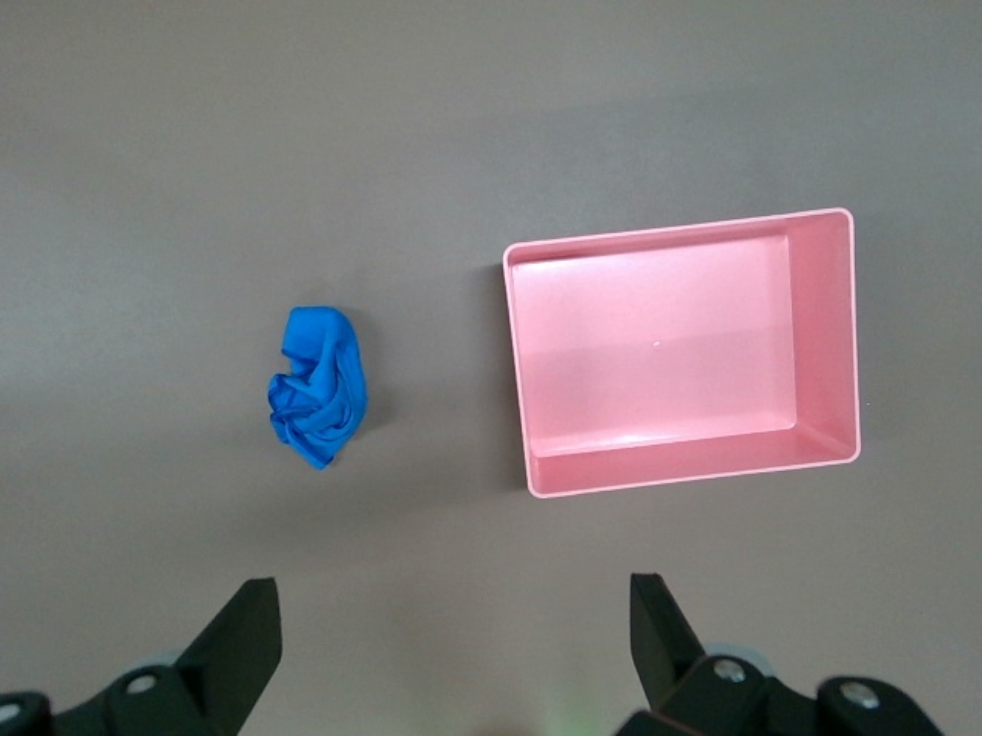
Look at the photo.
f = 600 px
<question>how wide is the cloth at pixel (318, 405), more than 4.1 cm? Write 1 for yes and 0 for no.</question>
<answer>1</answer>
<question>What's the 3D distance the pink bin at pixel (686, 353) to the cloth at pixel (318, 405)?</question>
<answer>Approx. 39.5 cm.</answer>
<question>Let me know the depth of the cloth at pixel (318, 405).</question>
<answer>Approx. 60.6 cm.</answer>
